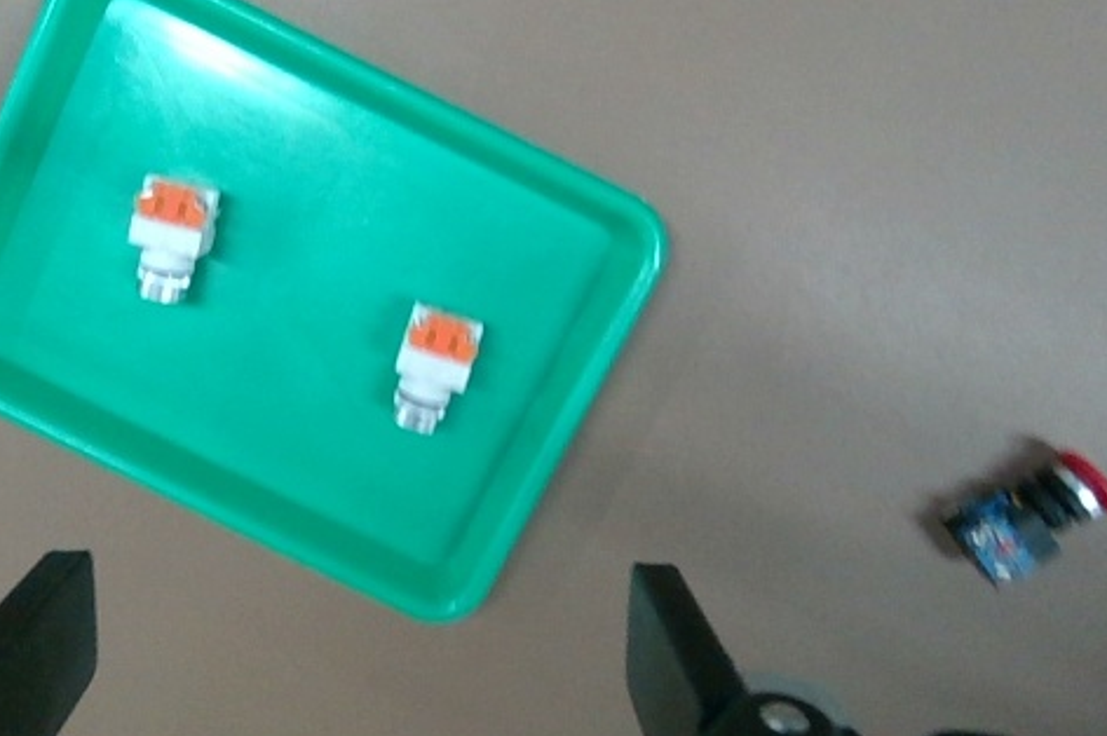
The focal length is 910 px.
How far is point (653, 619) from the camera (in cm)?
13.2
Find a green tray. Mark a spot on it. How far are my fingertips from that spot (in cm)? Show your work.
Where the fingertips would meet: pixel (363, 613), depth ≈ 16.4 cm
Green tray: pixel (374, 200), depth ≈ 48.6 cm
Forward = object depth - fingertip depth = 48.6 - 16.4 = 32.2 cm
Right of the fingertips ≈ -1.4 cm
Down from the fingertips ≈ -10.0 cm
Straight-line distance = sqrt(forward^2 + right^2 + down^2) = sqrt(32.2^2 + (-1.4)^2 + (-10.0)^2) = 33.7 cm
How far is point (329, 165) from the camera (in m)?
0.484
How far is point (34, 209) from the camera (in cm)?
49.2
